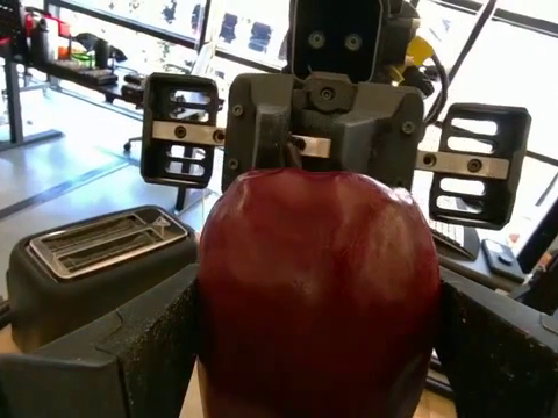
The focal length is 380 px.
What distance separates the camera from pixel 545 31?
3076 mm

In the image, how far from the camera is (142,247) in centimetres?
53.7

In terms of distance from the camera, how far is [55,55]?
2.110m

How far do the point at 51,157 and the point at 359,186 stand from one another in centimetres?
328.0

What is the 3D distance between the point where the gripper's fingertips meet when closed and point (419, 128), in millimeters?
91

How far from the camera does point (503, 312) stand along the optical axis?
0.240 feet

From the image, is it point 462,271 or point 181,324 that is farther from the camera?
point 462,271

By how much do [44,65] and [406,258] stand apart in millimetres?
2497

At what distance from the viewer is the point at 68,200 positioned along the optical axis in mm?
2430

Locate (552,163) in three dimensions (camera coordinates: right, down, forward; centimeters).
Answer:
(245.1, -41.1, 334.1)

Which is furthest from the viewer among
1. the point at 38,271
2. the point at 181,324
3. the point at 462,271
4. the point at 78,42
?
the point at 78,42

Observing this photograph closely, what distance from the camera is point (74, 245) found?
0.502 metres

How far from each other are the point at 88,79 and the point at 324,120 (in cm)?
225.7

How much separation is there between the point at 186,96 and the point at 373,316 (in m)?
0.157

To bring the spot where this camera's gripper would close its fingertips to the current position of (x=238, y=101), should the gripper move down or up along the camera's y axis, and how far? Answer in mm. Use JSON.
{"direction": "up", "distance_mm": 70}

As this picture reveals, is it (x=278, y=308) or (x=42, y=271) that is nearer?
(x=278, y=308)

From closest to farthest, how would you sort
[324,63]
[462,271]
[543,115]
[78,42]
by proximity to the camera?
[324,63] < [462,271] < [78,42] < [543,115]

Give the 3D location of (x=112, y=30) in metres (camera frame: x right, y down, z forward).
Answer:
(-1.583, -1.694, 3.553)

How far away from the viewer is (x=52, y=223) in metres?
2.184

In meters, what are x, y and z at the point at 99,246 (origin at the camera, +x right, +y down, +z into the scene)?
(-0.247, 0.052, 0.515)

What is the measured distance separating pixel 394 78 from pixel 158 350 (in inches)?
6.98

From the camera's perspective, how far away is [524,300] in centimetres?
55.3

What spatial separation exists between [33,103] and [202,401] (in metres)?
4.248

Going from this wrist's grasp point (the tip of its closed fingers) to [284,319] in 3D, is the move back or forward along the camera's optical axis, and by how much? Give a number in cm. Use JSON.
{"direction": "back", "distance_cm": 2.5}

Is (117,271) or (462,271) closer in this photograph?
(117,271)

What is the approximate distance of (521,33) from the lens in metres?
3.139

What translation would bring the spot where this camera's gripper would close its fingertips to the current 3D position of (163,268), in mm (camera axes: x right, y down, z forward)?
(-178, 67, 437)
